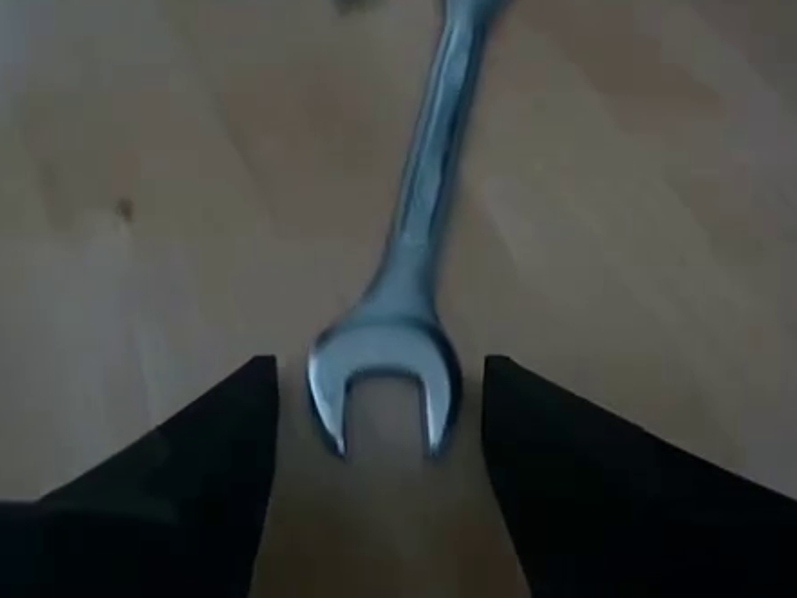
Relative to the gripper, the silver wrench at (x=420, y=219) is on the right.
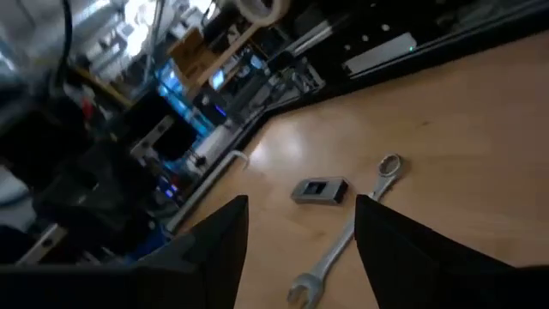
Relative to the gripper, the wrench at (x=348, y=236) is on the right.
